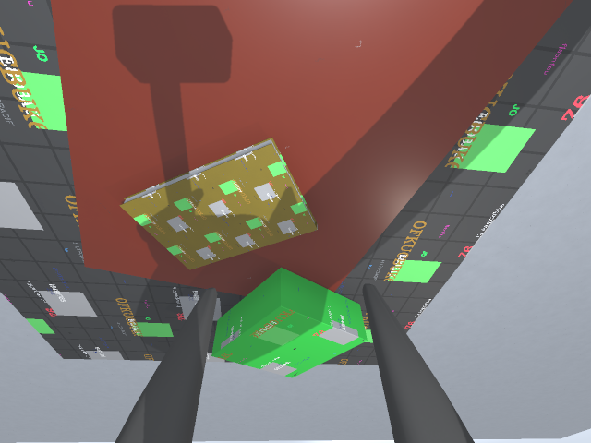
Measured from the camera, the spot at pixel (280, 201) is 32.2 centimeters away.
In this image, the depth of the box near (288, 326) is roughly 40.8 centimeters.
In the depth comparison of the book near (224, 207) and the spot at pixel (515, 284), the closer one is the book near (224, 207).
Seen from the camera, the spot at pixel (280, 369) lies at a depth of 50.8 centimeters.
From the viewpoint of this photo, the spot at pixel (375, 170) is 31.4 centimeters away.
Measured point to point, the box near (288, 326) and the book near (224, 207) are 18.9 centimeters apart.
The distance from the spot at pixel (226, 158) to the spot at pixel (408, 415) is 25.9 centimeters.
